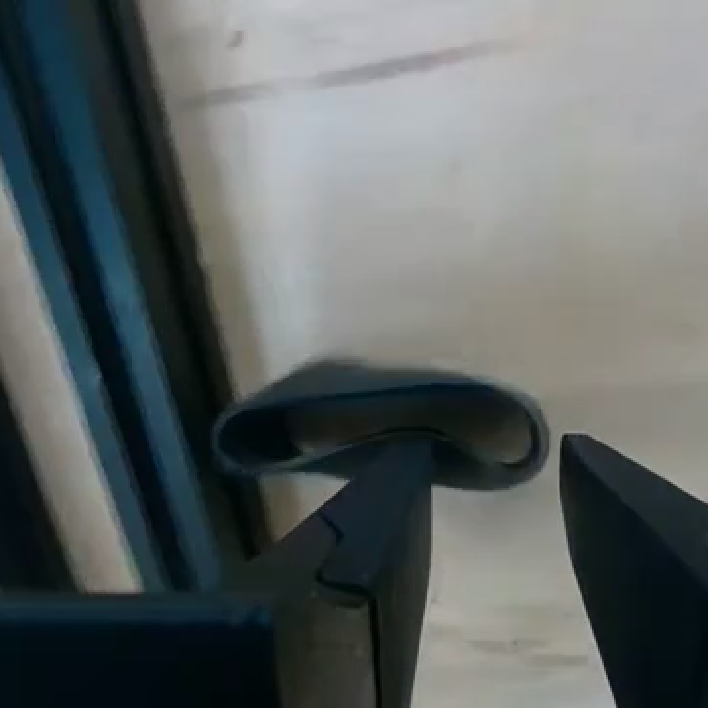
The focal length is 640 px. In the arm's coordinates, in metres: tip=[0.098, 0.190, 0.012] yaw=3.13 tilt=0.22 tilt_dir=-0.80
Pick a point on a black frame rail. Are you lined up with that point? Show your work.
Black frame rail: pixel (58, 52)
Spot straight below the gripper: (498, 445)
Error right in the picture ≈ -0.070 m
Error up in the picture ≈ 0.069 m
Picture right, in the arm's axes = (cos(yaw), sin(yaw)) = (cos(3.13), sin(3.13)) = (-1.000, 0.012)
Picture up, in the arm's axes = (-sin(yaw), cos(yaw)) = (-0.012, -1.000)
Move = error right × picture right + error up × picture up = -0.070 × (-1.000, 0.012) + 0.069 × (-0.012, -1.000) = (0.069, -0.070) m
New position = tip + move = (0.098, 0.190) + (0.069, -0.070) = (0.167, 0.120) m
Length of the move = √(0.069² + (-0.070)²) = 0.098 m
Lined up (within 0.02 m)? 0.098 ≥ 0.02, so no
